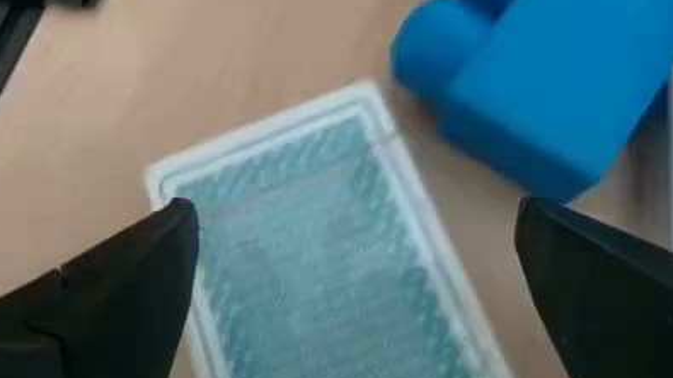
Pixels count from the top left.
For someone standing behind the camera and facing the same way, is the blue brick at (564,46) to their left or right of the patterned card at (326,249)?
1. left 2. right
2. right
After img = np.flipud(img), which side of the patterned card at (326,249) is the blue brick at (564,46) on, left or right?
1. left 2. right
2. right
